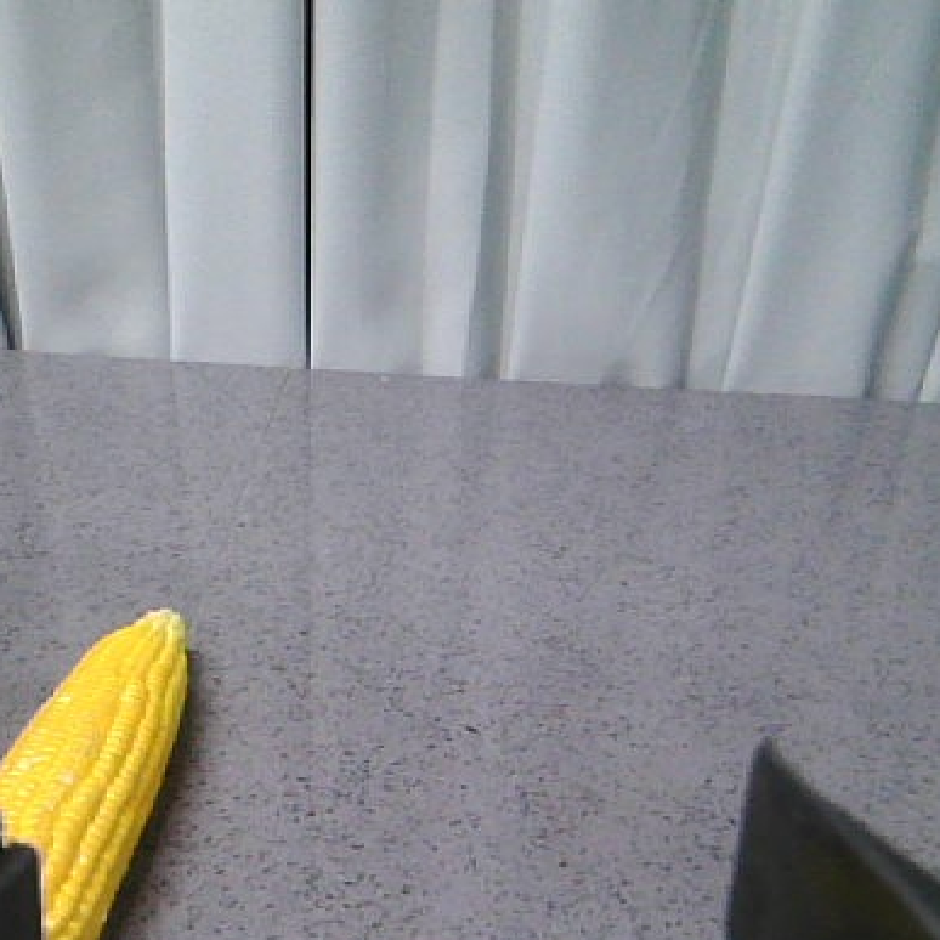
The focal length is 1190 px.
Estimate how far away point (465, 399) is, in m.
0.74
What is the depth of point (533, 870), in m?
0.40
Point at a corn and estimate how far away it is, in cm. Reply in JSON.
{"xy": [76, 788], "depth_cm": 36.7}
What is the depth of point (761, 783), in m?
0.11
